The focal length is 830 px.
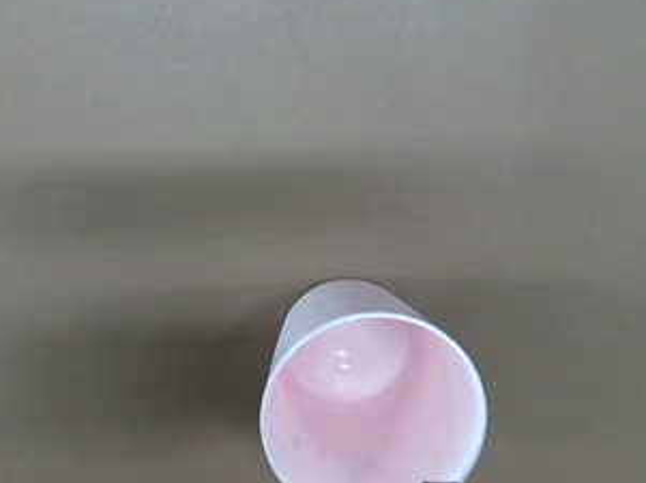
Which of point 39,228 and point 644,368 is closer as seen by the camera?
point 39,228

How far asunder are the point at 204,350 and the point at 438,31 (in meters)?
0.169

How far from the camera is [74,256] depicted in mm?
350

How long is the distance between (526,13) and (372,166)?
0.089 metres

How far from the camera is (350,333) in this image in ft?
1.195

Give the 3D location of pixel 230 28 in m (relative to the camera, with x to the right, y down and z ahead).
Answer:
(-0.038, -0.088, 0.337)

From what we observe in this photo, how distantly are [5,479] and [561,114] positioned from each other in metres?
0.292

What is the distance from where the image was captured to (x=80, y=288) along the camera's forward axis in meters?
0.354

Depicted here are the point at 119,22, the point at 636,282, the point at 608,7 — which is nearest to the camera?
the point at 119,22

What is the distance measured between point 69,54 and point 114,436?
169 mm

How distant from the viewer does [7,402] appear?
0.361m

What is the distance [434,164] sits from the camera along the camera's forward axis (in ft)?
1.178

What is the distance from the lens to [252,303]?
363 mm

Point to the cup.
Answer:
(374, 426)

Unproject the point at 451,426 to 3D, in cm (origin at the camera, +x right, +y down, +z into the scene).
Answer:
(4.6, 6.7, 31.8)

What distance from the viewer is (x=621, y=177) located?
36.9 cm

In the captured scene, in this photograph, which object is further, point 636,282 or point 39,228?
point 636,282

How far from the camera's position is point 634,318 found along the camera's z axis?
1.258ft
